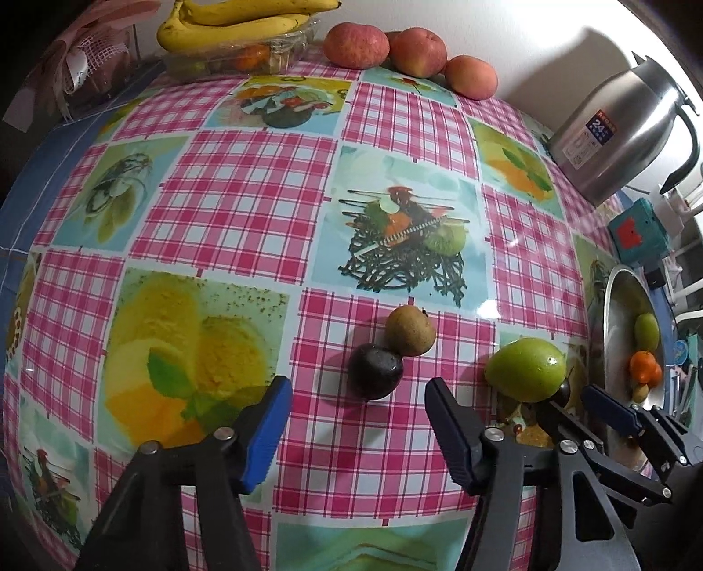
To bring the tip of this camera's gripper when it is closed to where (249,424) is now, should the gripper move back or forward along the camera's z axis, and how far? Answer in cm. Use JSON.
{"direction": "back", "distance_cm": 5.9}

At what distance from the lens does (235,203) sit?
14.9cm

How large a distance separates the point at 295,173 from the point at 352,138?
59 mm

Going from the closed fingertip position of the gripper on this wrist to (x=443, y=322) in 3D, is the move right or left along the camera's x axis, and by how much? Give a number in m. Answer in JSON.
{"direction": "right", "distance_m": 0.051}

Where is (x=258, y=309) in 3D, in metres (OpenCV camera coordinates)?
(-0.051, 0.000, 0.135)

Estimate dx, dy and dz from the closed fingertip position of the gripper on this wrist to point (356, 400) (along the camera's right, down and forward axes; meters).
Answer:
(0.001, 0.011, 0.001)

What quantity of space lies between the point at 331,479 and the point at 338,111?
0.878ft

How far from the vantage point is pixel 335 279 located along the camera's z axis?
5.80 inches

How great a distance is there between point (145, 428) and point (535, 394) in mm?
217

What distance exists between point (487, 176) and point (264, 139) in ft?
0.619

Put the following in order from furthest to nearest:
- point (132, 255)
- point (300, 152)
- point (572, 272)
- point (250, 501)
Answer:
point (572, 272) > point (300, 152) > point (132, 255) > point (250, 501)

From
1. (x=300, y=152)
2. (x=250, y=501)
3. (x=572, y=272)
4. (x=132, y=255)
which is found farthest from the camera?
(x=572, y=272)

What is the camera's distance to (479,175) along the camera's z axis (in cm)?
19.6

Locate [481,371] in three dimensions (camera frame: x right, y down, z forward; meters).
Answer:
(0.076, 0.038, 0.148)

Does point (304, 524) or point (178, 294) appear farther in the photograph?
point (178, 294)

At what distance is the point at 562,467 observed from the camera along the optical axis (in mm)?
50

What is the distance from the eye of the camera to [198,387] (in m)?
0.117

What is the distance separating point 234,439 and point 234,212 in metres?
0.134

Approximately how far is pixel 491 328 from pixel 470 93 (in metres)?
0.308

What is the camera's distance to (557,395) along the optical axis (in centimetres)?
13.4

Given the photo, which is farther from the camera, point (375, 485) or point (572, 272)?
point (572, 272)

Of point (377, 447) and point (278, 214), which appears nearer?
point (377, 447)

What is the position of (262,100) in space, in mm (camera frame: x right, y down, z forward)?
(-85, -190, 180)

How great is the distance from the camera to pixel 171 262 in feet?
0.430

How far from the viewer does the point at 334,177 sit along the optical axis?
16.6 centimetres

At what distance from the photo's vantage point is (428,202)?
0.176m

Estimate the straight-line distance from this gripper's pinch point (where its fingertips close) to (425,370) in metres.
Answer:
0.040
